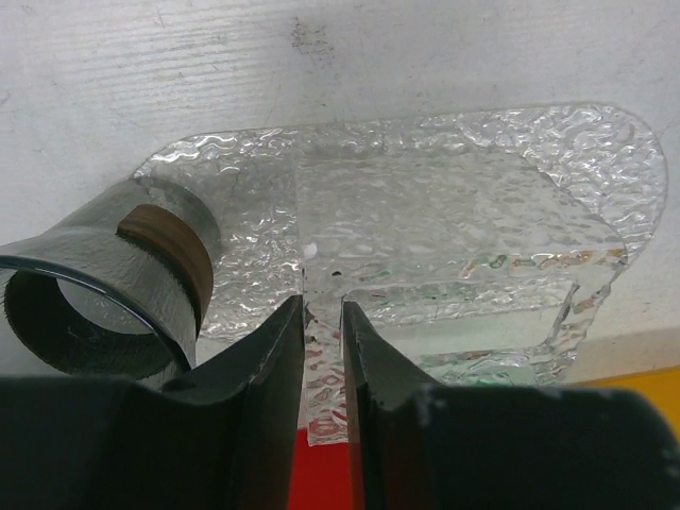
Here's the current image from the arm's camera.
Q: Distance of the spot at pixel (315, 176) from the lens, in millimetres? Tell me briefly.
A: The spot at pixel (315, 176) sits 184 mm from the camera.
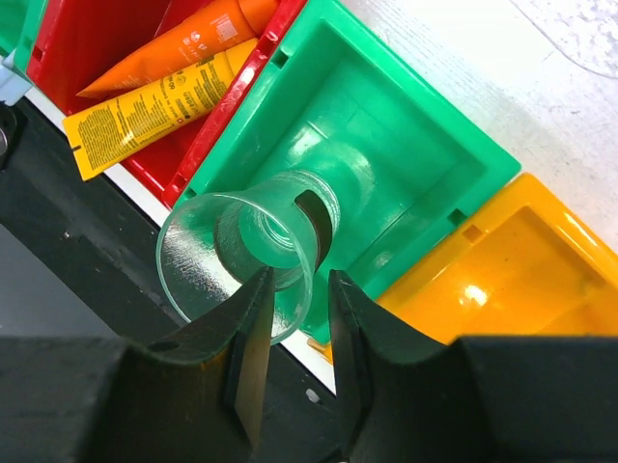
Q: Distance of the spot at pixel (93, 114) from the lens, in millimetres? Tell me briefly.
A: The spot at pixel (93, 114) sits 254 mm from the camera.
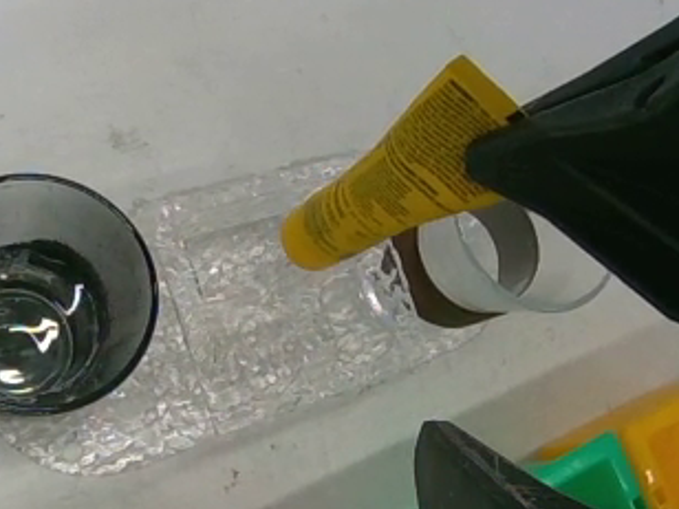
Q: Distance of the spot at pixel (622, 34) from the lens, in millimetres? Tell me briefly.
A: The spot at pixel (622, 34) sits 592 mm from the camera.
